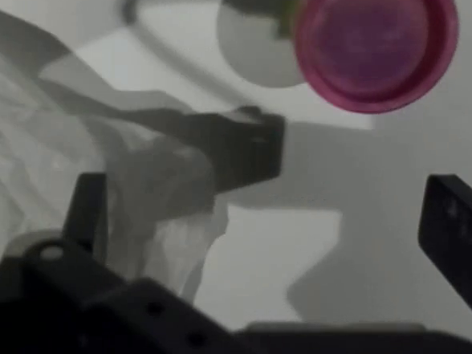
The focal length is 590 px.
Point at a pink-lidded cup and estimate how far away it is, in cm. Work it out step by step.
Location: (376, 24)
Endpoints: (295, 50), (456, 17)
Size in the image = √((456 − 295)² + (50 − 17)²) = 164 px
True size ≈ 5.0 cm
Depth = focal length × true size / size in the image = 590 × 5.0 / 164 = 18.0 cm
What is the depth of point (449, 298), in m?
0.285
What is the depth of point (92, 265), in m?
0.111
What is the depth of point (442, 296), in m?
0.285
